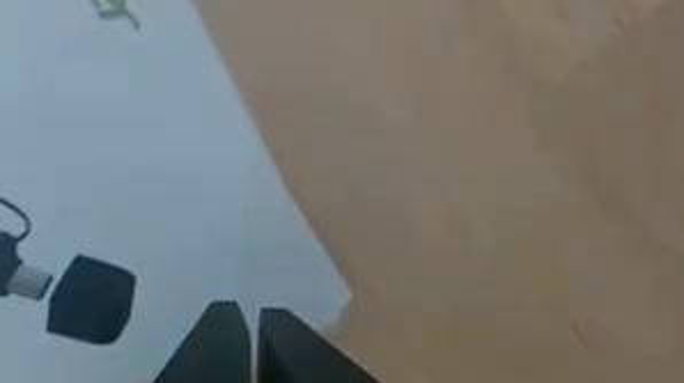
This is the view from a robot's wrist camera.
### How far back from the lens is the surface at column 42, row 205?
113 millimetres

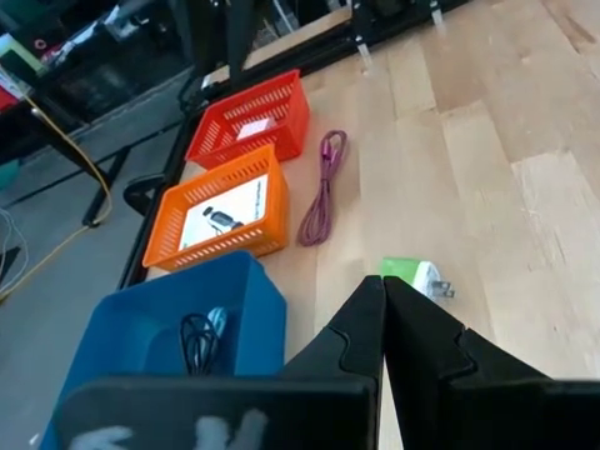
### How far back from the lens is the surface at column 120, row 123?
3674 millimetres

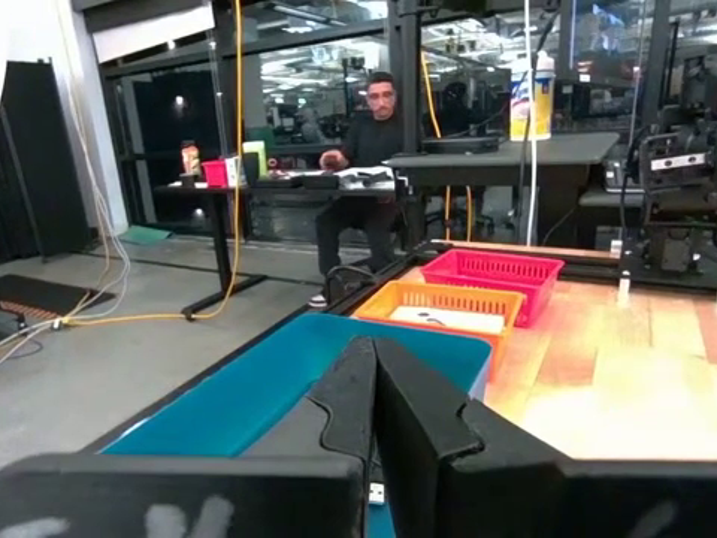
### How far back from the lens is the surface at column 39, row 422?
1916 millimetres

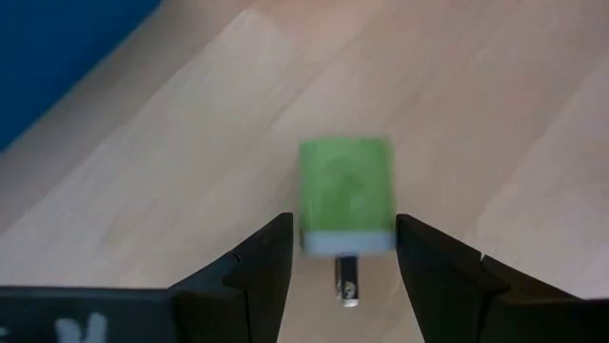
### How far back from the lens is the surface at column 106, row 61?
137 millimetres

